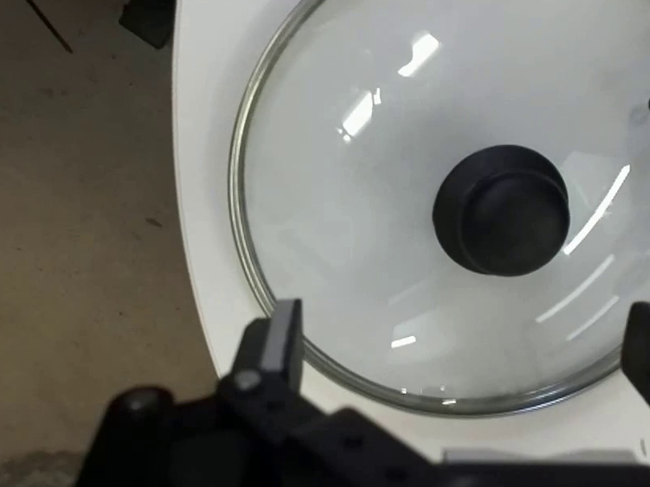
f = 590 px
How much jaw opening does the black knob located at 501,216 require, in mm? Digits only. 56
